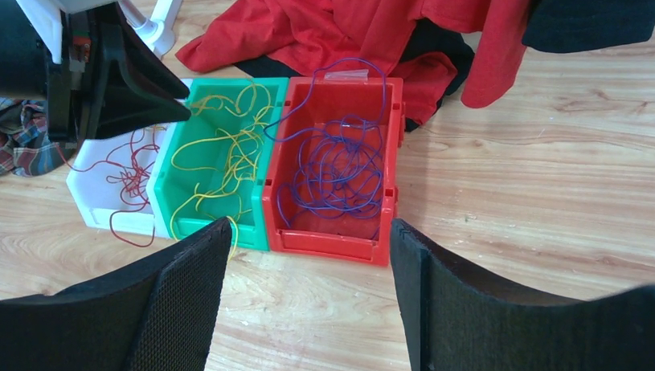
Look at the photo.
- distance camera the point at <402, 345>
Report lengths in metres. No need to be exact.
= 0.32
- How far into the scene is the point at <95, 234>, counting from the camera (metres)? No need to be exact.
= 0.44
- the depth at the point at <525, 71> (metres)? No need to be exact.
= 0.40
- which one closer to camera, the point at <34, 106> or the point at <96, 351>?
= point at <96, 351>
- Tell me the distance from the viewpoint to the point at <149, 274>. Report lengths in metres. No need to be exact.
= 0.08
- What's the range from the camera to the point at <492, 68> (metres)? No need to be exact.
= 0.26
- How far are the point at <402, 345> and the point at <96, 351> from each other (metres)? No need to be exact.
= 0.31
